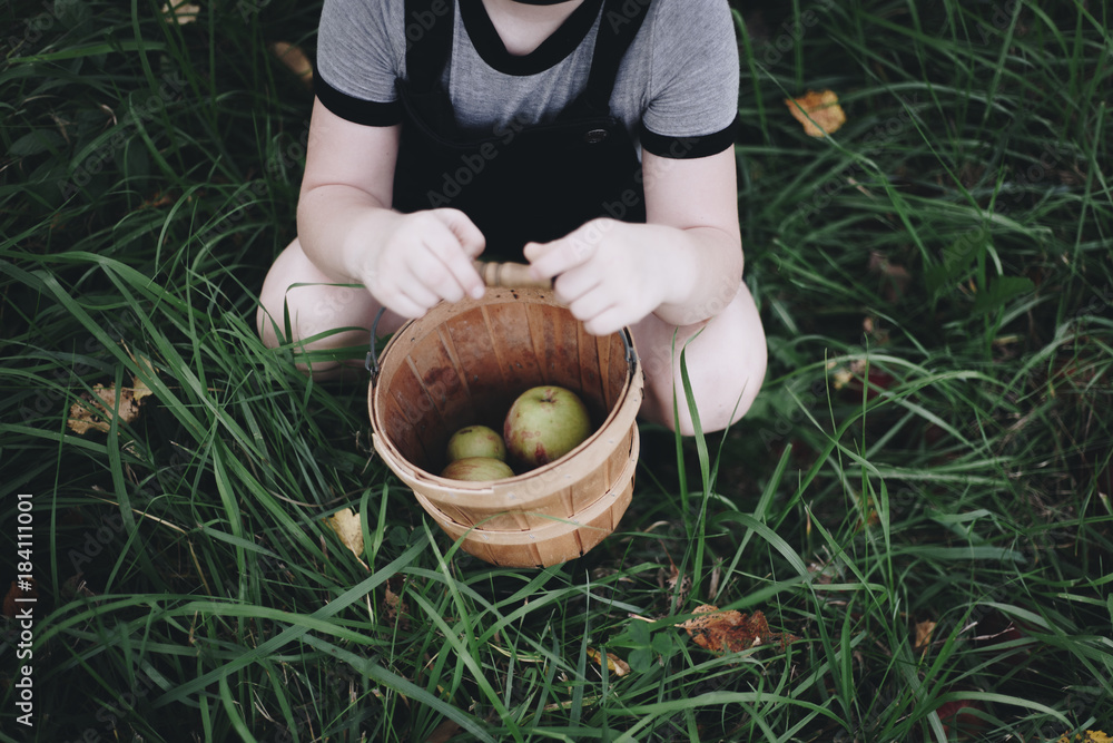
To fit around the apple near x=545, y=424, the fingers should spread 80 millimeters.
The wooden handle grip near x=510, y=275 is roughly 21 millimeters across.
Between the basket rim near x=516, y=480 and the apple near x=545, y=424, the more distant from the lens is the apple.
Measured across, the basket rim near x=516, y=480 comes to 212 millimeters.
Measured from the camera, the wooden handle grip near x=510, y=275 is 713 millimeters away.
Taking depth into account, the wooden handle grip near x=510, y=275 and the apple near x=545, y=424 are 154 millimeters apart.
